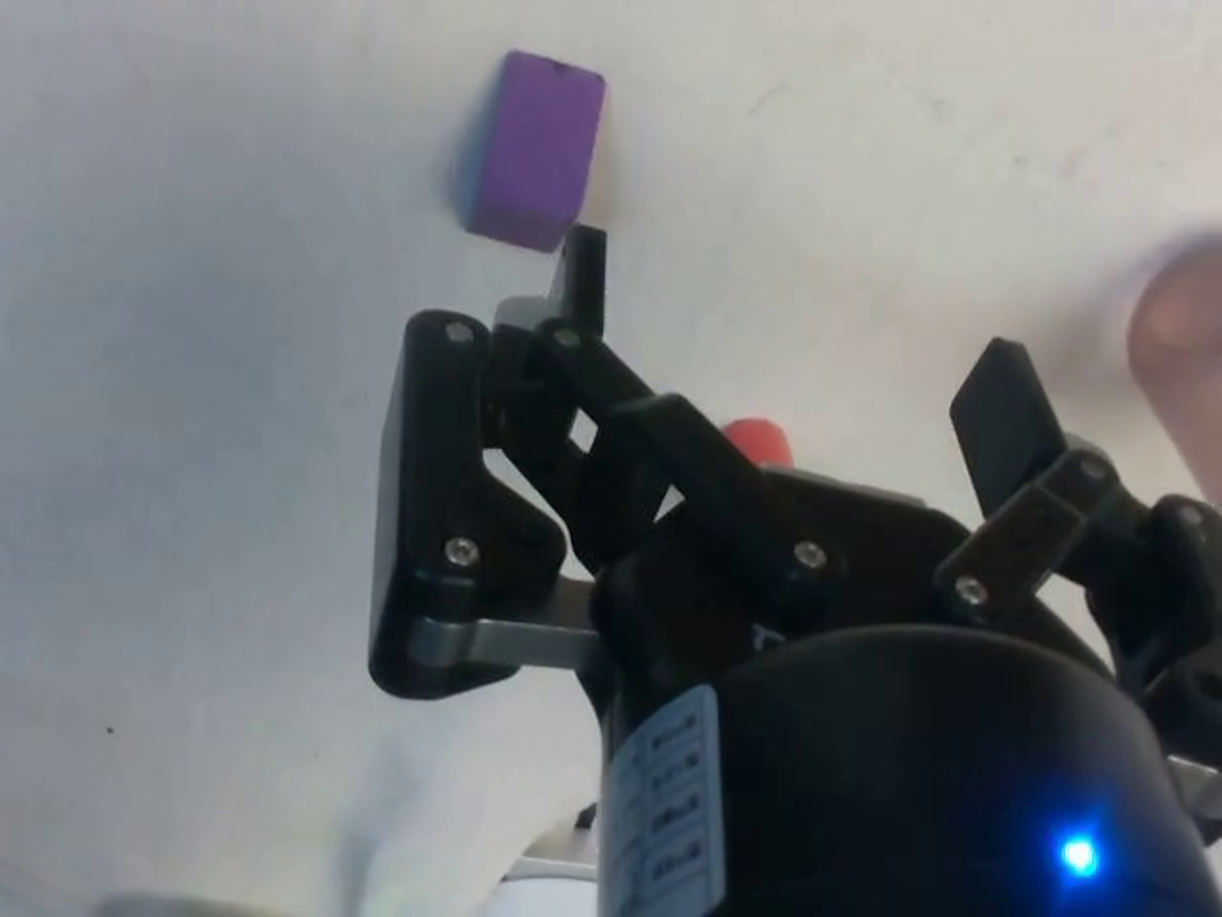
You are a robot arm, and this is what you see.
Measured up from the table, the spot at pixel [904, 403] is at 0 in.
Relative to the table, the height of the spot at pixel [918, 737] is 10 in.
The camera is 13 in above the table.
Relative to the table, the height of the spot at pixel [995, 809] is 11 in.
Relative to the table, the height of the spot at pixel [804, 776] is 11 in.
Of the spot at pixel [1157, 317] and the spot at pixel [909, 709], the spot at pixel [1157, 317] is lower.
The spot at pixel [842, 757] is 10 in above the table.
